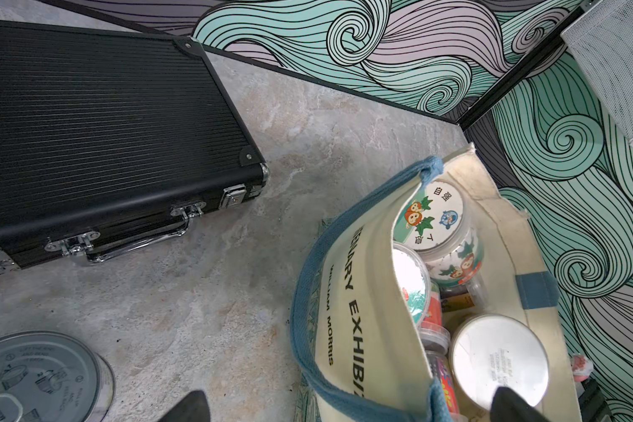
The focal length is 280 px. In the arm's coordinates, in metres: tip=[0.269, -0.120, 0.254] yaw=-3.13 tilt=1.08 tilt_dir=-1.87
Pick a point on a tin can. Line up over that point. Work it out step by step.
Tin can: pixel (31, 385)
Spot straight below the gripper: (226, 407)
Gap right in the picture ≈ -0.128 m
Gap up in the picture ≈ 0.009 m
Picture right, in the arm's axes = (cos(yaw), sin(yaw)) = (cos(-3.13), sin(-3.13)) = (-1.000, -0.012)
Picture up, in the arm's axes = (-sin(yaw), cos(yaw)) = (0.012, -1.000)
Move = gap right × picture right + gap up × picture up = -0.128 × (-1.000, -0.012) + 0.009 × (0.012, -1.000) = (0.128, -0.007) m
Target = tip + move = (0.269, -0.120) + (0.128, -0.007) = (0.397, -0.127) m
Length of the move = √(0.128² + (-0.007)²) = 0.128 m
Lined up to begin with (within 0.02 m)? 0.128 ≥ 0.02, so no
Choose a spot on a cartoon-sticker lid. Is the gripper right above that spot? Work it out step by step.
Cartoon-sticker lid: pixel (428, 222)
Spot straight below the gripper: (226, 407)
Gap right in the picture ≈ 0.133 m
Gap up in the picture ≈ 0.147 m
Picture right, in the arm's axes = (cos(yaw), sin(yaw)) = (cos(-3.13), sin(-3.13)) = (-1.000, -0.012)
Picture up, in the arm's axes = (-sin(yaw), cos(yaw)) = (0.012, -1.000)
Move = gap right × picture right + gap up × picture up = 0.133 × (-1.000, -0.012) + 0.147 × (0.012, -1.000) = (-0.131, -0.149) m
Target = tip + move = (0.269, -0.120) + (-0.131, -0.149) = (0.138, -0.269) m
Length of the move = √((-0.131)² + (-0.149)²) = 0.198 m
Lined up (within 0.02 m)? 0.198 ≥ 0.02, so no
